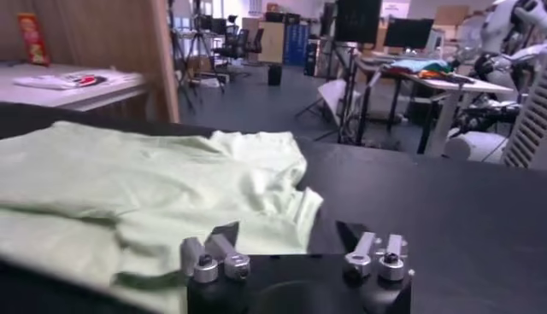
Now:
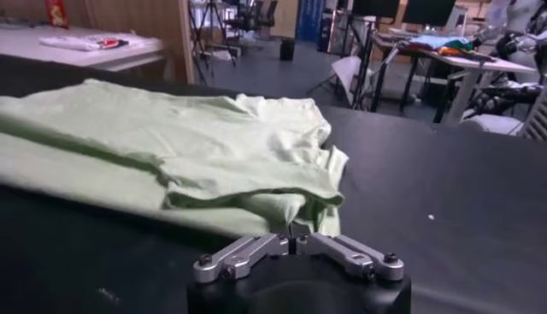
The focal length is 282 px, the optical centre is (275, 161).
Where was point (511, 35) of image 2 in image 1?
[487, 55]
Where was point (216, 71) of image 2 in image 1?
[205, 98]
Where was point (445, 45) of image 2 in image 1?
[425, 68]
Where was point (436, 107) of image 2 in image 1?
[422, 126]
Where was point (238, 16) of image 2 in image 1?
[225, 44]
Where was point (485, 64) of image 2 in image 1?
[464, 86]
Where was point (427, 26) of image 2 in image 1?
[408, 49]
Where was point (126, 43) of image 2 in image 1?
[105, 80]
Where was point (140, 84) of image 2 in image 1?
[112, 124]
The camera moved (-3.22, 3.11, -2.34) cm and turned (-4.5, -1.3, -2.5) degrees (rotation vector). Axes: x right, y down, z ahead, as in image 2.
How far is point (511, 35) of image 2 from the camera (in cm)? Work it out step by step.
Match in image 1: (487, 55)
Lens distortion: small
Without the rotation = (487, 55) rotated by (4.5, 1.3, 2.5) degrees = (510, 37)
Parallax in y = 37 - 35 = 2 px, too small to triangulate
Depth: about 203.0 cm
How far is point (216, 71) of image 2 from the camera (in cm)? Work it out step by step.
Match in image 1: (205, 98)
Lens distortion: small
Without the rotation = (205, 98) rotated by (4.5, 1.3, 2.5) degrees = (214, 72)
Parallax in x = 214 - 216 = -2 px, too small to triangulate
Depth: about 398.3 cm
